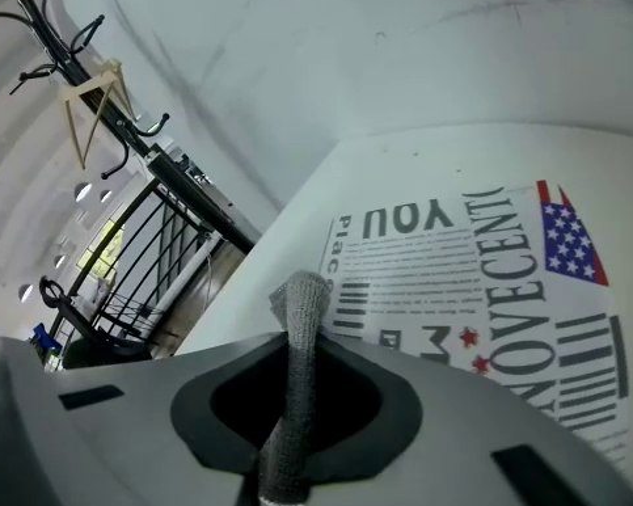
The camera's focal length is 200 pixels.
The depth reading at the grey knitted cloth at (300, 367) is 9.3 centimetres.
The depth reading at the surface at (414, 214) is 12.7 centimetres.
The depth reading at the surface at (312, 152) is 40.2 centimetres.
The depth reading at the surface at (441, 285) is 9.5 centimetres.
